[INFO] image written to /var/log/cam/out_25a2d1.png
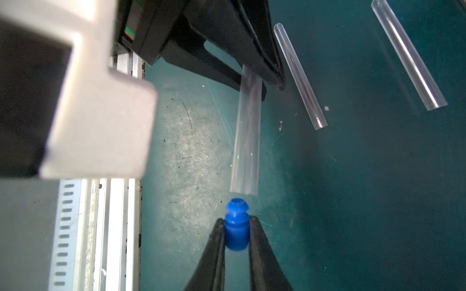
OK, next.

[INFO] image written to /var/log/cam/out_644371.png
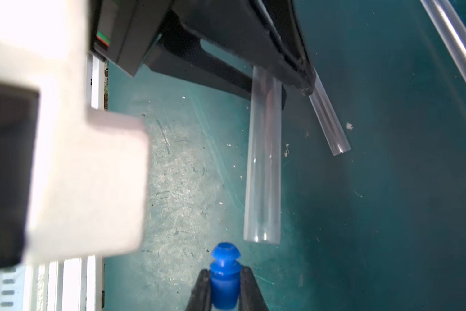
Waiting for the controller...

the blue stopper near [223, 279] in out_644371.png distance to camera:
9 cm.
